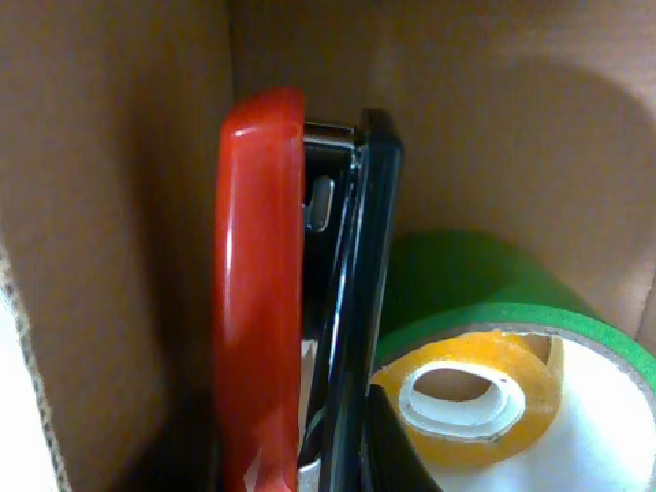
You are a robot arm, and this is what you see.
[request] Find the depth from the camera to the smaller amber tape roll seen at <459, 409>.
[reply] 15.6 centimeters
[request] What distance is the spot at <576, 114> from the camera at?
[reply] 13.2 centimeters
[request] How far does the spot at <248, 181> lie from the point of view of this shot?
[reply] 6.1 centimeters
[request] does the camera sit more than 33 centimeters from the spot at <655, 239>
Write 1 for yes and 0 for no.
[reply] 0
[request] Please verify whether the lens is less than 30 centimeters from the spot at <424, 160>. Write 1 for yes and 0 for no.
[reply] 1
